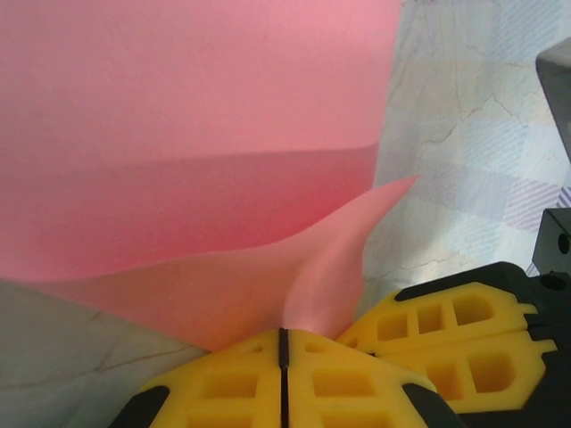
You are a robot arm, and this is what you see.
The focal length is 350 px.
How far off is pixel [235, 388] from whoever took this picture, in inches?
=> approximately 2.8 in
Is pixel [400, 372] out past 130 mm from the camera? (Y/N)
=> N
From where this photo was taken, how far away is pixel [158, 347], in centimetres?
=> approximately 6.6 cm
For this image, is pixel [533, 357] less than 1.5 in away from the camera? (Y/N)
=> N
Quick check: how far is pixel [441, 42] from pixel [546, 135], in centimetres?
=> approximately 23.7 cm
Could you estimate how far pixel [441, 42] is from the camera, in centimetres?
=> approximately 11.0 cm
